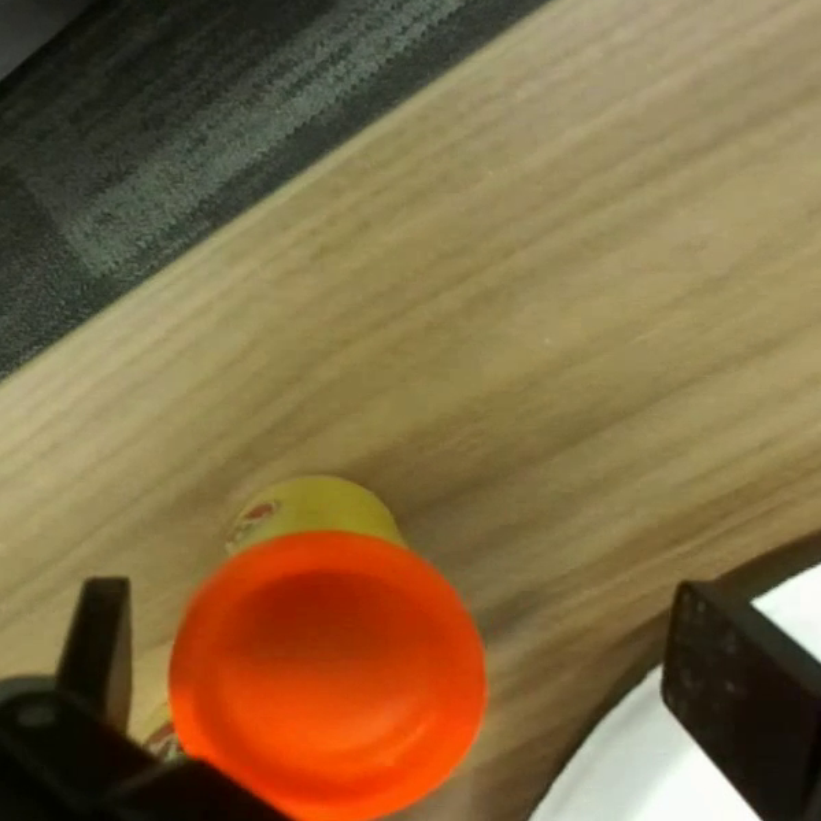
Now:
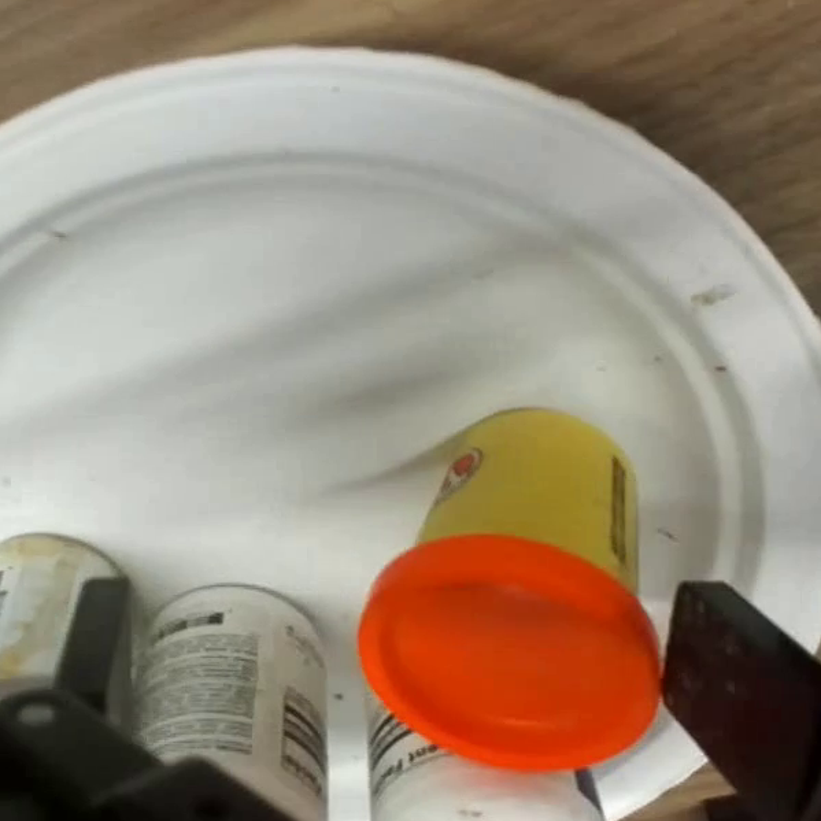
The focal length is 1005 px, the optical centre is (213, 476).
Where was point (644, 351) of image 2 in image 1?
out of view
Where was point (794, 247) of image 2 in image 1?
out of view
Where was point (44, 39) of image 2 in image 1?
[742, 535]
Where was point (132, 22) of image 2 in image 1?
out of view
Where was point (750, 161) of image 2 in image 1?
out of view
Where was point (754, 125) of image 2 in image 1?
out of view
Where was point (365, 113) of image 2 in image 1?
out of view
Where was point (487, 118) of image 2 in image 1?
out of view
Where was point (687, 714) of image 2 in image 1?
on the gripper
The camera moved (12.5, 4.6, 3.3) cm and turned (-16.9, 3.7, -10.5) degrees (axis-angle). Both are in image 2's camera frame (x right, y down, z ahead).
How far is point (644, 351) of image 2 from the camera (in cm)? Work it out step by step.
Match in image 1: out of view, so can't triangulate
Depth by eye ≈ 18.9 cm
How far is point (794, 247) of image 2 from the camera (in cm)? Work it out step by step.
Match in image 1: out of view, so can't triangulate
Depth by eye ≈ 18.5 cm
